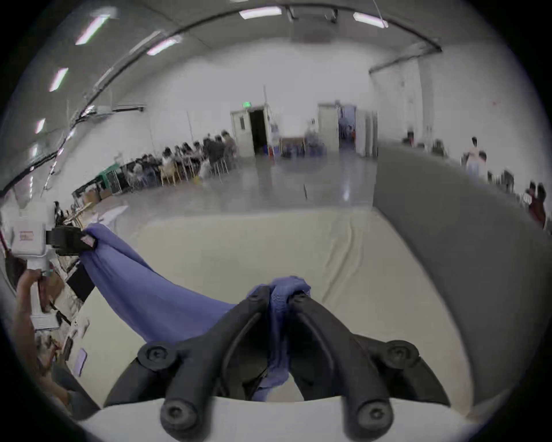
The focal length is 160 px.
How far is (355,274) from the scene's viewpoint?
649 millimetres

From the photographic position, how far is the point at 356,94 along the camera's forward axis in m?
5.097

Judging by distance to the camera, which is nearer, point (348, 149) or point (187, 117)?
point (187, 117)

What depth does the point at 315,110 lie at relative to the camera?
5.697m

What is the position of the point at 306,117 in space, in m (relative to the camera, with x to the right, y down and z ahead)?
(1.295, -4.330, 5.904)

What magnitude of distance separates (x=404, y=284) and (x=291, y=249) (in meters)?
0.583

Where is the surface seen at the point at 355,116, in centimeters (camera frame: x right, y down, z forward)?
(336.1, -440.9, 548.1)

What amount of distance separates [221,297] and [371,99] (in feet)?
27.947

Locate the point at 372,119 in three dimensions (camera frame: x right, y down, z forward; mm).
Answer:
(3708, -3922, 4804)

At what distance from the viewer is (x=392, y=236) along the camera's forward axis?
0.822 m

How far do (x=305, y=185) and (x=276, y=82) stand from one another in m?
5.307

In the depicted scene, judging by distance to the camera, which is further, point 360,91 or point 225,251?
point 360,91

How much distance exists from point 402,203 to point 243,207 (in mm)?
2209

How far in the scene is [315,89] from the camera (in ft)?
17.051

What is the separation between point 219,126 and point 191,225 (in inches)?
266.20

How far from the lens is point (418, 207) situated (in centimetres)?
63.7

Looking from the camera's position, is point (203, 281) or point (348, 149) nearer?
point (203, 281)

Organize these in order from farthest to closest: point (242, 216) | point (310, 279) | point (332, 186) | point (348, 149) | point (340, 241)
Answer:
point (348, 149) → point (332, 186) → point (242, 216) → point (340, 241) → point (310, 279)

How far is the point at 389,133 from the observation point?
5.762 meters

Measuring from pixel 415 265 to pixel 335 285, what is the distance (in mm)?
454

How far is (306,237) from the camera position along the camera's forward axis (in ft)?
3.005

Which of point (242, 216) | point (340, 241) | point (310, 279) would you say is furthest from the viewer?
point (242, 216)

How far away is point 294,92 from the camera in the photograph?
17.452 ft
